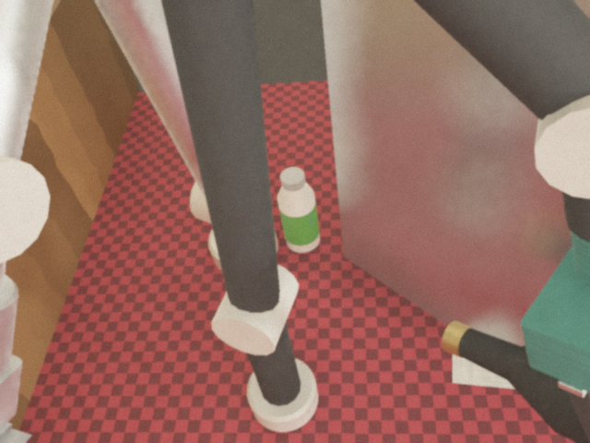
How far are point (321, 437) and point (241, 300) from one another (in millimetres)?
249

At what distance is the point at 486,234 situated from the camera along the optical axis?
1.814 ft

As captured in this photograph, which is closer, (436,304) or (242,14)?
(242,14)

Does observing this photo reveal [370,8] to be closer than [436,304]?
Yes

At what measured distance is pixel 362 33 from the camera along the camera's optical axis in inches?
19.86

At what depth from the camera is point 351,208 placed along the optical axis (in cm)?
70.2

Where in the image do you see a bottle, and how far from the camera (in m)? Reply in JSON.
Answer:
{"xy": [298, 211], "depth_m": 0.747}

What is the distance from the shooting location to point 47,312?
2.494 feet

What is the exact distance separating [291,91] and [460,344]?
634 millimetres

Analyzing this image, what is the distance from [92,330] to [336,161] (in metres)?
0.390

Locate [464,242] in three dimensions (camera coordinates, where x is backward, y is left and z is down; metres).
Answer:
(-0.585, -0.168, 0.021)

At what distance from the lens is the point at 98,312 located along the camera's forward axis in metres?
0.786

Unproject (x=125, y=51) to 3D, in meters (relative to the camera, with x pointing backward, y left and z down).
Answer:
(-0.515, 0.148, -0.148)

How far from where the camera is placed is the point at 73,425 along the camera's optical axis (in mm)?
686

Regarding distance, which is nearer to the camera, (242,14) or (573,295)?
(242,14)

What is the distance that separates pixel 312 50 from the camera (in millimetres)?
2713

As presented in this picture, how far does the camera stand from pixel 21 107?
39.0cm

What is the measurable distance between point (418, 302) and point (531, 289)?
0.619 ft
